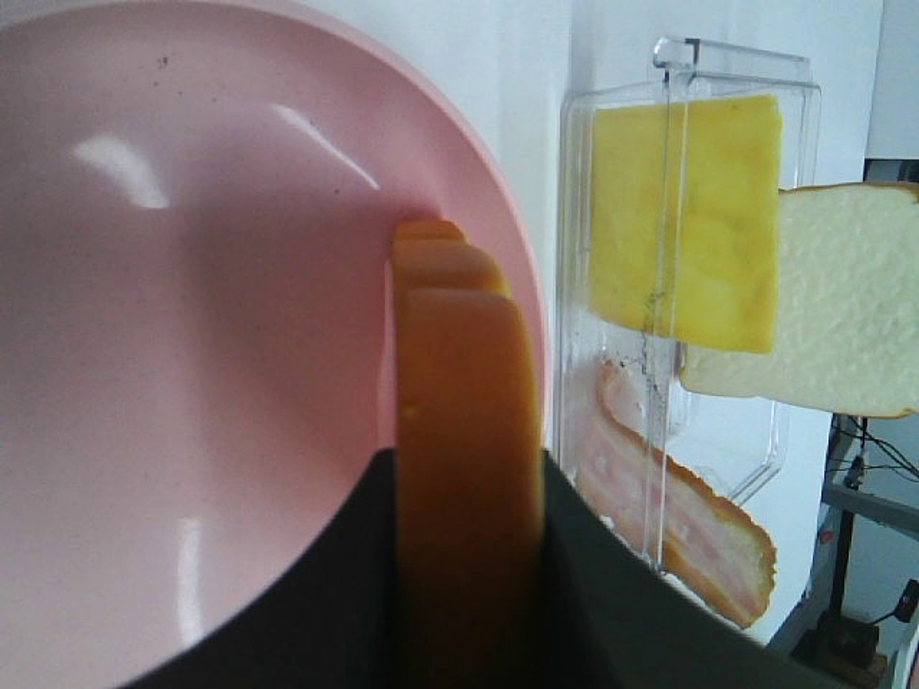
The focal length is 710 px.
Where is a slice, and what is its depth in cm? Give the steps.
Pixel: (843, 358)
Opposite edges: (799, 190), (799, 405)
Apparent size = 405 - 190 = 215 px
Real size ≈ 9.8 cm
Distance = focal length × real size / apparent size = 710 × 9.8 / 215 = 32.4 cm
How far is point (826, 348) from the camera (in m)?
0.318
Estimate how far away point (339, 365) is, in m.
0.200
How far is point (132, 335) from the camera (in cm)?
15.8
